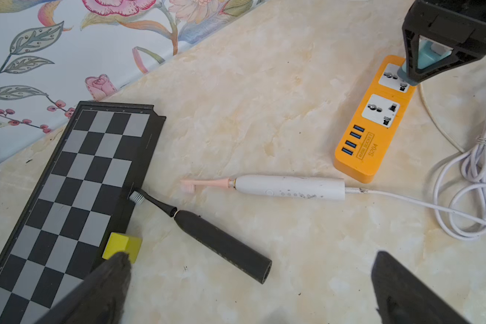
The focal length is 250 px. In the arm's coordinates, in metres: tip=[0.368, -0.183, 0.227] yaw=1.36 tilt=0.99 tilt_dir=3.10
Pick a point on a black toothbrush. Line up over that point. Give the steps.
Black toothbrush: at (219, 244)
Going straight down, the gripper lands at: (299, 270)
Gap right in the picture ~ -0.088 m
Gap up in the picture ~ 0.025 m
Picture right, in the arm's axes = (cos(yaw), sin(yaw)) = (cos(1.36), sin(1.36)) = (0.209, 0.978)
Picture up, in the arm's axes = (-sin(yaw), cos(yaw)) = (-0.978, 0.209)
Move = gap right * picture right + gap up * picture up = -0.088 * (0.209, 0.978) + 0.025 * (-0.978, 0.209) = (-0.043, -0.081) m
Target = tip + move = (0.368, -0.183) + (-0.043, -0.081) = (0.325, -0.264) m
Length of the move = sqrt((-0.043)**2 + (-0.081)**2) = 0.092 m
Lined up before the move (within 0.02 m)? 0.092 >= 0.02, so no
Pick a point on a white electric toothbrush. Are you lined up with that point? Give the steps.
White electric toothbrush: at (288, 187)
Going straight down, the gripper lands at: (299, 270)
Gap right in the picture ~ -0.004 m
Gap up in the picture ~ 0.083 m
Picture right, in the arm's axes = (cos(yaw), sin(yaw)) = (cos(1.36), sin(1.36)) = (0.209, 0.978)
Picture up, in the arm's axes = (-sin(yaw), cos(yaw)) = (-0.978, 0.209)
Move = gap right * picture right + gap up * picture up = -0.004 * (0.209, 0.978) + 0.083 * (-0.978, 0.209) = (-0.082, 0.013) m
Target = tip + move = (0.368, -0.183) + (-0.082, 0.013) = (0.286, -0.170) m
Length of the move = sqrt((-0.082)**2 + 0.013**2) = 0.083 m
Lined up (within 0.02 m)? 0.083 >= 0.02, so no
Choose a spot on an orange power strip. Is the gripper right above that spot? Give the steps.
Orange power strip: at (375, 125)
Going straight down, the gripper lands at: (299, 270)
Gap right in the picture ~ 0.104 m
Gap up in the picture ~ 0.140 m
Picture right, in the arm's axes = (cos(yaw), sin(yaw)) = (cos(1.36), sin(1.36)) = (0.209, 0.978)
Picture up, in the arm's axes = (-sin(yaw), cos(yaw)) = (-0.978, 0.209)
Move = gap right * picture right + gap up * picture up = 0.104 * (0.209, 0.978) + 0.140 * (-0.978, 0.209) = (-0.115, 0.131) m
Target = tip + move = (0.368, -0.183) + (-0.115, 0.131) = (0.253, -0.052) m
Length of the move = sqrt((-0.115)**2 + 0.131**2) = 0.174 m
Lined up (within 0.02 m)? 0.174 >= 0.02, so no
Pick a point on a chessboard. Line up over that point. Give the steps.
Chessboard: at (62, 208)
Going straight down, the gripper lands at: (299, 270)
Gap right in the picture ~ -0.321 m
Gap up in the picture ~ 0.071 m
Picture right, in the arm's axes = (cos(yaw), sin(yaw)) = (cos(1.36), sin(1.36)) = (0.209, 0.978)
Picture up, in the arm's axes = (-sin(yaw), cos(yaw)) = (-0.978, 0.209)
Move = gap right * picture right + gap up * picture up = -0.321 * (0.209, 0.978) + 0.071 * (-0.978, 0.209) = (-0.137, -0.299) m
Target = tip + move = (0.368, -0.183) + (-0.137, -0.299) = (0.231, -0.482) m
Length of the move = sqrt((-0.137)**2 + (-0.299)**2) = 0.329 m
Lined up before the move (within 0.02 m)? 0.329 >= 0.02, so no
